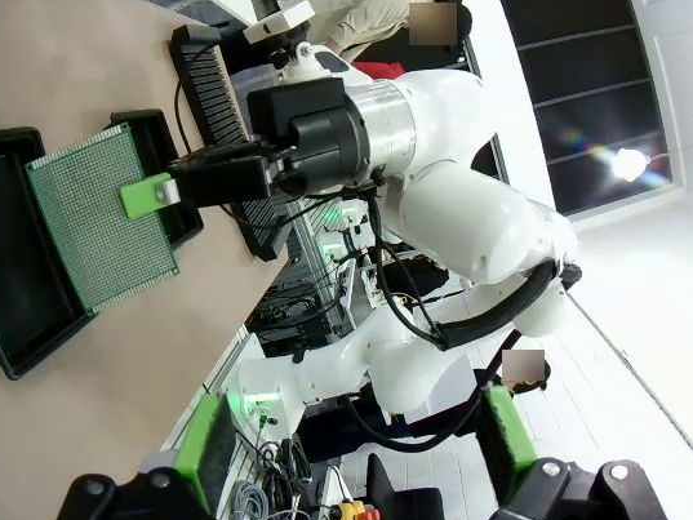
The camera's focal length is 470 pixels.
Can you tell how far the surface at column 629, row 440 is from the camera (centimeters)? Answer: approximately 234.2 cm
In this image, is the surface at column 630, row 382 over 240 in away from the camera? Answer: nope
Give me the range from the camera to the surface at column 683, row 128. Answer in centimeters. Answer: approximately 406.8 cm
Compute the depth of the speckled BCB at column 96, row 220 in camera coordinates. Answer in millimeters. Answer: approximately 292 mm
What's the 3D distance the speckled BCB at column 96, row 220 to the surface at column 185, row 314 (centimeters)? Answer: approximately 33.6 cm
